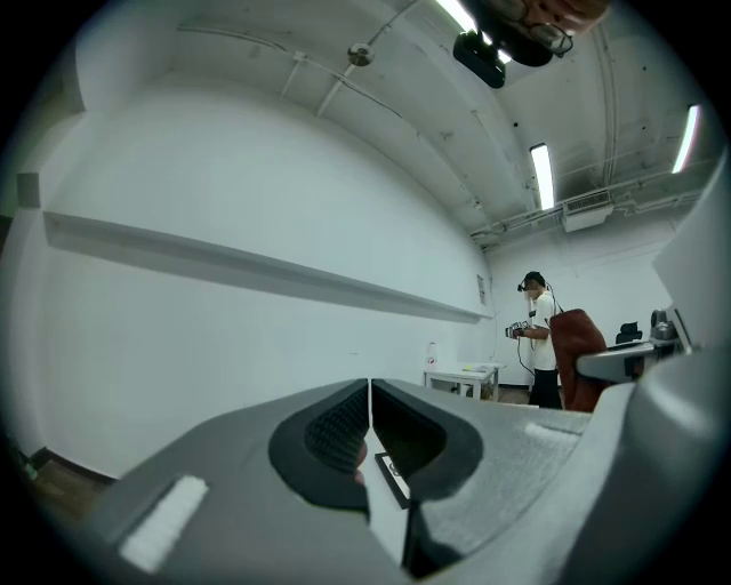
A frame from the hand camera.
estimated depth of the ledge located at (x=251, y=267) ... 0.847 m
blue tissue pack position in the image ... no blue tissue pack in this image
